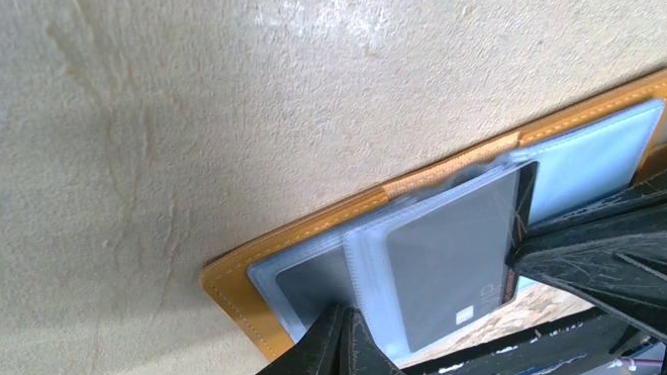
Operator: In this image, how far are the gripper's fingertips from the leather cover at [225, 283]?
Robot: It measures 0.042 meters.
